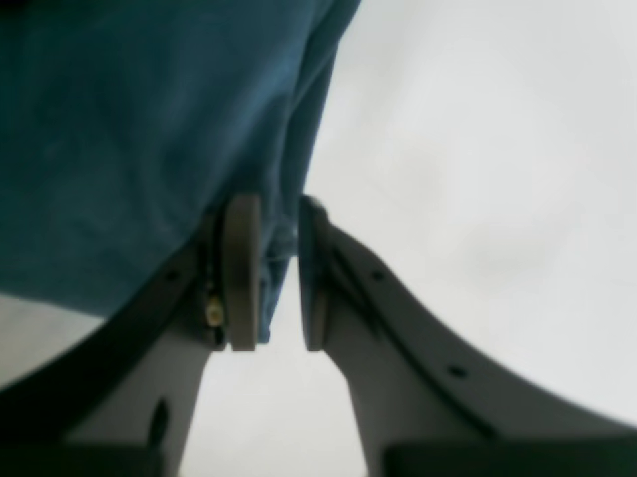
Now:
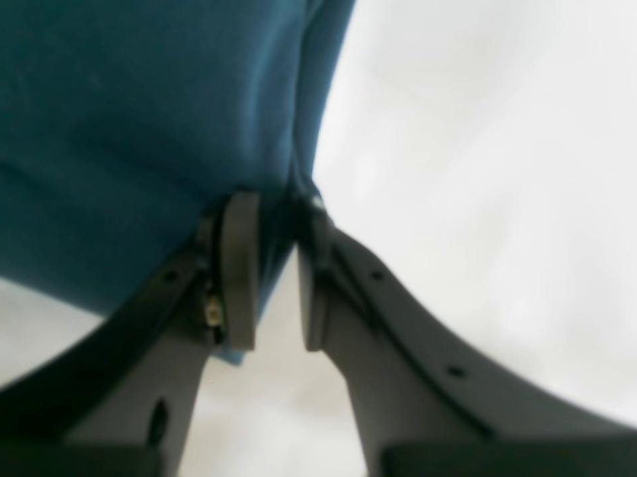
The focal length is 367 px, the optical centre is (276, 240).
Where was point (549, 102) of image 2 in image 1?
[467, 211]
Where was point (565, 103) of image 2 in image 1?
[477, 213]
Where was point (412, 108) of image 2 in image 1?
[384, 205]
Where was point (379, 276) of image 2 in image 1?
on the gripper
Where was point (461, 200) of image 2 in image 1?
[410, 269]
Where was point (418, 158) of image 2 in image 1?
[385, 239]
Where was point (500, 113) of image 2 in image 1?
[438, 215]
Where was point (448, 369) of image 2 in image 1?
on the gripper
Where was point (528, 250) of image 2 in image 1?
[449, 304]
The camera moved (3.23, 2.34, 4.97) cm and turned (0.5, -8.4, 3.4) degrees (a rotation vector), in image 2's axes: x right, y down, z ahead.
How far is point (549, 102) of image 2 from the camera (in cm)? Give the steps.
Same point in image 1: (467, 211)
Lens distortion: small
Without the rotation = (467, 211) rotated by (-0.5, 8.4, -3.4) degrees = (539, 198)
Disparity in y = 198 - 102 = 96 px
Pixels from centre = 198 - 240 = -42 px
Depth = (focal length * move down - pixels from centre * move ahead) / disparity = (367 * 2.34 - (-42) * 4.97) / 96 = (858.78 - (-208.74)) / 96 = 1067.52 / 96 = 11.1 cm
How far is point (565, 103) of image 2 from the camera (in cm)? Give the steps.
Same point in image 1: (477, 213)
Lens distortion: small
Without the rotation = (477, 213) rotated by (-0.5, 8.4, -3.4) degrees = (551, 199)
Disparity in y = 199 - 103 = 96 px
Pixels from centre = 199 - 240 = -41 px
Depth = (focal length * move down - pixels from centre * move ahead) / disparity = (367 * 2.34 - (-41) * 4.97) / 96 = (858.78 - (-203.77)) / 96 = 1062.55 / 96 = 11.1 cm
